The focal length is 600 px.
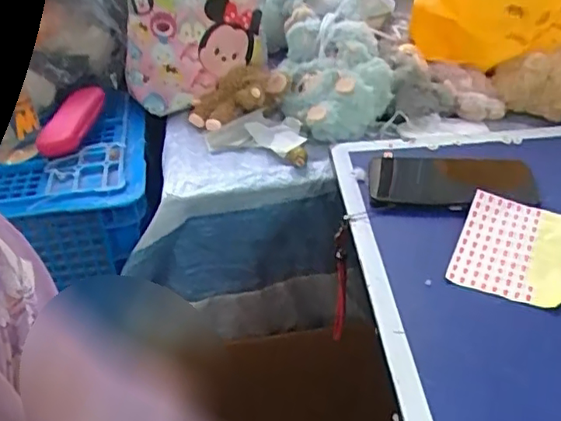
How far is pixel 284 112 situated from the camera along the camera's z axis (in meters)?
0.768

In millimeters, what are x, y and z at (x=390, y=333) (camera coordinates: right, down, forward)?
(88, 98, 476)

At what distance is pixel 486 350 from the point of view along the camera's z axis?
1.505ft

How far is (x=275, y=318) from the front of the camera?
0.788 m

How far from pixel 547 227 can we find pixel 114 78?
598mm

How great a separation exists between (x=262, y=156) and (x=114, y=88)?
27.3cm

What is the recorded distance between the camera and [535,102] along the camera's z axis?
732 mm

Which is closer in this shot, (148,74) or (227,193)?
(227,193)

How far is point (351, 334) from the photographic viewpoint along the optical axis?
2.532ft

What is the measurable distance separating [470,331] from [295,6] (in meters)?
0.551

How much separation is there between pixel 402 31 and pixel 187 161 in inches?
14.08

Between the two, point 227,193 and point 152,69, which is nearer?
point 227,193

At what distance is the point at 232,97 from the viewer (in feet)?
2.417

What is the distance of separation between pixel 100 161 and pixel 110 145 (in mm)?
35

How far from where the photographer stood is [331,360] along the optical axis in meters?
0.759

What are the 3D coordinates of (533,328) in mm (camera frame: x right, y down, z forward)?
(198, 92, 469)

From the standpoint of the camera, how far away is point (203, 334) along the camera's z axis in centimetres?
76.0

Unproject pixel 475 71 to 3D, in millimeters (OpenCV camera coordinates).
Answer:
(253, -179, 774)

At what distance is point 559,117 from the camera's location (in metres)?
0.716

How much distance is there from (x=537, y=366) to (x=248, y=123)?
0.435 meters
